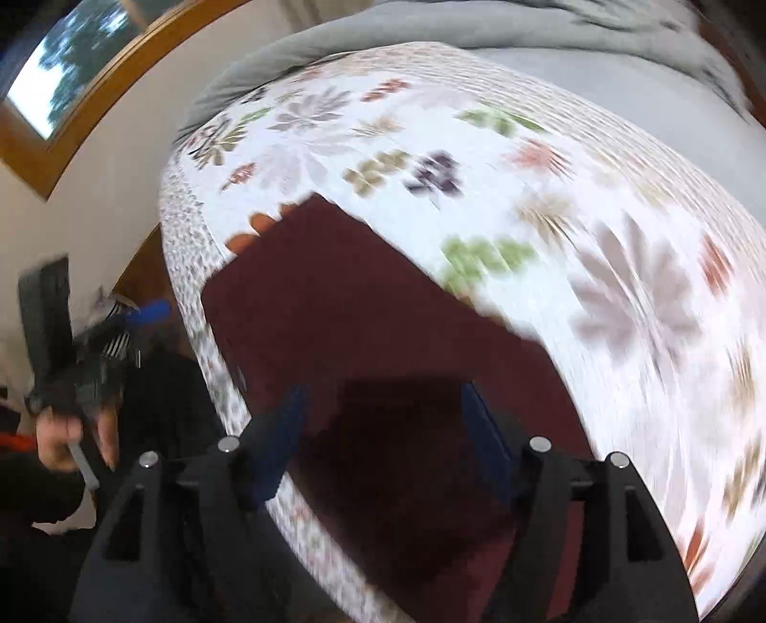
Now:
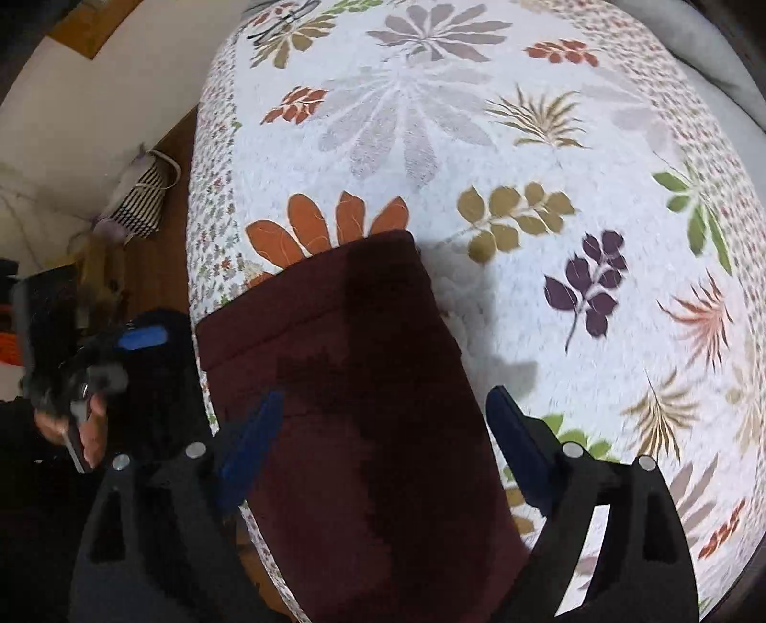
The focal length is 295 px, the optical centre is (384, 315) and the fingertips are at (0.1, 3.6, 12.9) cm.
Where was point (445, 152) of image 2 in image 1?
[329, 163]
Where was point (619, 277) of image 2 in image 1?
[456, 170]
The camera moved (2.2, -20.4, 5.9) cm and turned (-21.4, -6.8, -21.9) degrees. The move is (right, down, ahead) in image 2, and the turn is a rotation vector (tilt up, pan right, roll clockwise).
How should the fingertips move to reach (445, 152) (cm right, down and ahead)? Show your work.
In image 1: (329, 163)
Lens distortion: too large to triangulate
Estimated depth: about 20.6 cm
Right of the camera: about 4.8 cm
Down from the camera: about -13.0 cm
From the fingertips = (right, down, depth) - fingertips = (4.8, -13.0, 20.6) - (0.1, 3.6, 12.9) = (4.7, -16.6, 7.7) cm
Is that point where the fingertips would close? no
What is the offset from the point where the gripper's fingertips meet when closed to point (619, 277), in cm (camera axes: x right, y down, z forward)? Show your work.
In image 1: (456, 170)
Lens distortion: too large to triangulate
Estimated depth: about 17.1 cm
Right of the camera: about 17.9 cm
Down from the camera: about -2.9 cm
From the fingertips = (right, down, depth) - fingertips = (17.9, -2.9, 17.1) - (0.1, 3.6, 12.9) = (17.8, -6.5, 4.2) cm
Is that point where the fingertips would close? no
